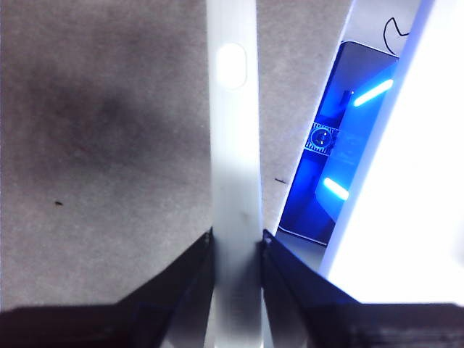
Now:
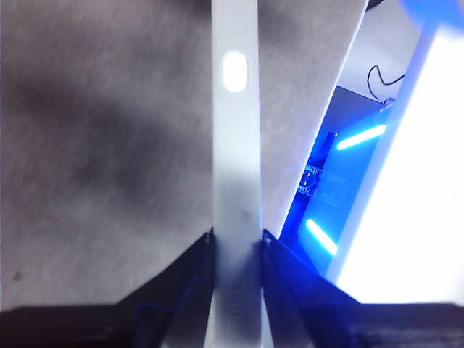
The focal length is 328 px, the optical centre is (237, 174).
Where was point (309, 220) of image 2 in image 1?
[326, 179]
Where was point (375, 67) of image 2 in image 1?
[392, 20]
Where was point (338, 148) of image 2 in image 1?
[355, 105]
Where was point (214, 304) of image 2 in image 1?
moved
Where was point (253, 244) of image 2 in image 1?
moved
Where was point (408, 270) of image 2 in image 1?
[427, 192]
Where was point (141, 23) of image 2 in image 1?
out of view
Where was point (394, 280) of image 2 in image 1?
[412, 202]
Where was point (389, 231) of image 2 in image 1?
[407, 155]
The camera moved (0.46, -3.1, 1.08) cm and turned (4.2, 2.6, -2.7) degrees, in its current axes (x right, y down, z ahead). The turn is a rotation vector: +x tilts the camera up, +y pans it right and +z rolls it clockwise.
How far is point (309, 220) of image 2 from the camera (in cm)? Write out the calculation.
Same point in image 1: (326, 179)
Lens distortion: small
Corrected for the turn = (326, 179) rotated by (-4.2, -2.6, 2.7) degrees = (310, 207)
Shift in y = 207 − 220 = -13 px
Pixels from centre = 207 − 174 = 33 px
Depth = (focal length × move down − pixels from centre × move ahead) / shift = (328 × (-3.1) − 33 × 1.08) / (-13) = (-1016.8 − 35.64) / (-13) = -1052.44 / (-13) = 81.0 cm
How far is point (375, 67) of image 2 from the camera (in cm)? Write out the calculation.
Same point in image 1: (392, 20)
Lens distortion: small
Corrected for the turn = (392, 20) rotated by (-4.2, -2.6, 2.7) degrees = (376, 58)
Shift in y = 58 − 67 = -9 px, too small to triangulate
Estimated depth ≈ 102.1 cm
